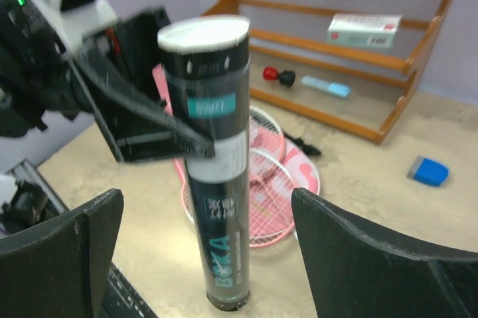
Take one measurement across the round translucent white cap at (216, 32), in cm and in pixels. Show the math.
Real size ≈ 6.4 cm
Edges: (157, 40), (249, 28)
Size in pixels = √((249 − 157)² + (40 − 28)²) = 93 px
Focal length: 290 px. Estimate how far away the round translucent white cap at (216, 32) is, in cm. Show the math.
Distance = focal length × real size / size in pixels = 290 × 6.4 / 93 = 20.0 cm
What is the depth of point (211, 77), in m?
0.196
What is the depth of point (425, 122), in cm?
57.7
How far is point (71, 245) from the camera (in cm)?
9.4
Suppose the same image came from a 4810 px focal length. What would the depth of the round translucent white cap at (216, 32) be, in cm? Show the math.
Distance = focal length × real size / size in pixels = 4810 × 6.4 / 93 = 331.0 cm
